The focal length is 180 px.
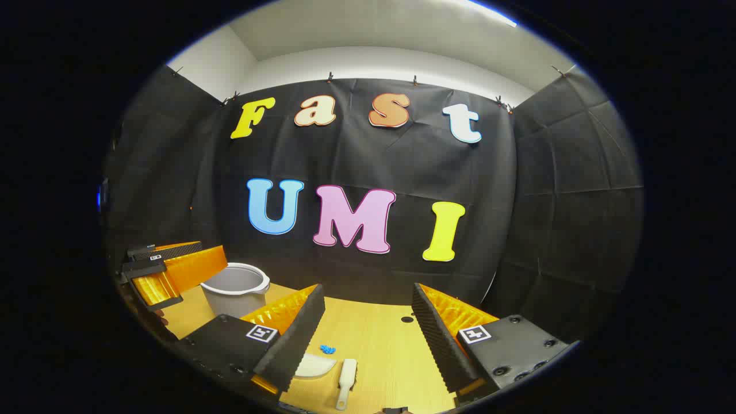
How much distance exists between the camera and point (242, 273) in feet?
1.108

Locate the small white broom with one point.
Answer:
[346,380]

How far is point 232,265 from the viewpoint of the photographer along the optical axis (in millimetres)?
321

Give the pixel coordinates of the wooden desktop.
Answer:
(380,339)

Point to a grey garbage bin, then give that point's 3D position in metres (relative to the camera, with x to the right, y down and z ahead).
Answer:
(237, 287), at (-0.353, 0.202, 0.321)
